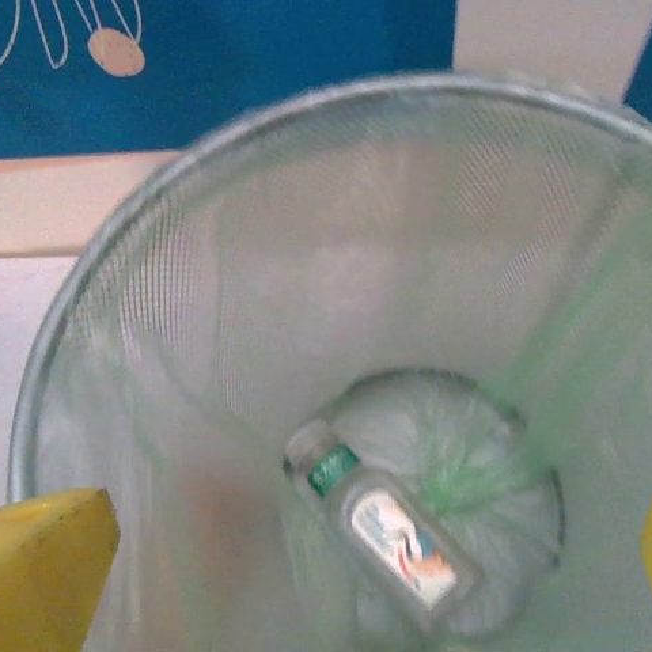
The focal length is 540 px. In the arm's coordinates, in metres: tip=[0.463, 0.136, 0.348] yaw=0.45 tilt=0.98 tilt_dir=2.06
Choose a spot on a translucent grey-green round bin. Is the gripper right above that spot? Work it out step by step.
Translucent grey-green round bin: at (143, 272)
Where the gripper would land: (402, 595)
Offset right in the image ≈ -0.098 m
Offset up in the image ≈ 0.105 m
Image right, in the arm's axes = (cos(yaw), sin(yaw)) = (cos(0.45), sin(0.45)) = (0.900, 0.435)
Image up, in the arm's axes = (-sin(yaw), cos(yaw)) = (-0.435, 0.900)
Move = offset right × image right + offset up × image up = -0.098 × (0.900, 0.435) + 0.105 × (-0.435, 0.900) = (-0.134, 0.052) m
New position = tip + move = (0.463, 0.136) + (-0.134, 0.052) = (0.329, 0.188) m
Length of the move = √((-0.134)² + 0.052²) = 0.144 m
Lined up (within 0.02 m)? 0.144 ≥ 0.02, so no
